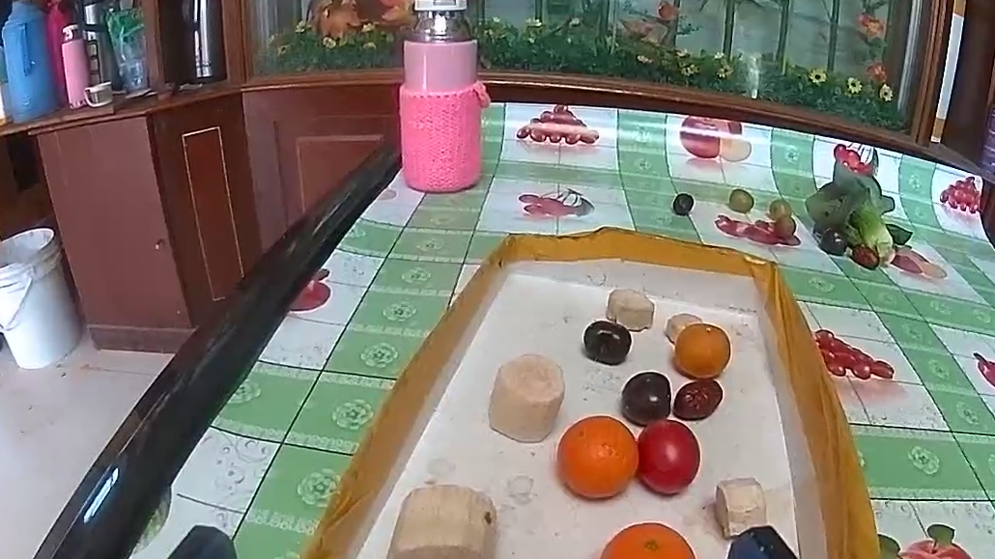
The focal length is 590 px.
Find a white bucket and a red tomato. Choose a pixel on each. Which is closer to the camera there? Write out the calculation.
White bucket: at (26, 296), depth ≈ 136.8 cm
Red tomato: at (667, 458), depth ≈ 24.1 cm
Comparison: 24.1 < 136.8
Closer to the camera: red tomato
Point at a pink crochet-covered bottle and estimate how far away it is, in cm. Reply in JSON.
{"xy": [440, 105], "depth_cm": 49.3}
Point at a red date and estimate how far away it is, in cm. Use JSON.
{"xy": [696, 400], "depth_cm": 28.6}
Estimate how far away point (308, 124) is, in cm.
133.8
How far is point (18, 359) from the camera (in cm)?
148.9
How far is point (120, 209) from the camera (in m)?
1.314
